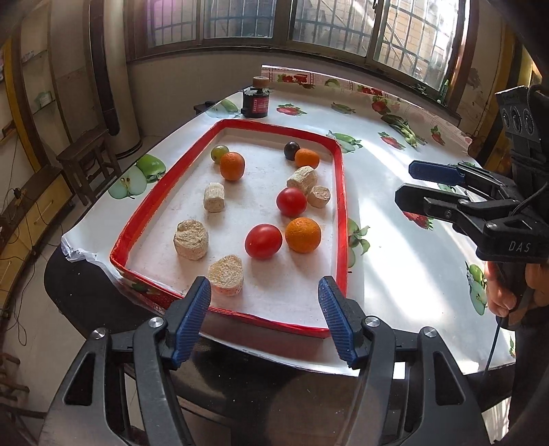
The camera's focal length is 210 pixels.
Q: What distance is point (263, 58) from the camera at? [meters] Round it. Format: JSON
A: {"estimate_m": 1.1}
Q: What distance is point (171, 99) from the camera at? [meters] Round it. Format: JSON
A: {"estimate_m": 1.5}
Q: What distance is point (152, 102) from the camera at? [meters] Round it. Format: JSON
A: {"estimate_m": 1.5}
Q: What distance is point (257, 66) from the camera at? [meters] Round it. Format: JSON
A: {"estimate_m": 1.2}
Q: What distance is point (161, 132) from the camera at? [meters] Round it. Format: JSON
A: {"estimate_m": 1.8}
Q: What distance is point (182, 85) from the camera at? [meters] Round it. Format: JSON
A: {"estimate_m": 1.4}
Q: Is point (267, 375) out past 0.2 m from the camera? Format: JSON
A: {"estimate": false}
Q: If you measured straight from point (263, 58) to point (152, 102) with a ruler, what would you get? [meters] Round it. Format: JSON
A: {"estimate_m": 1.1}
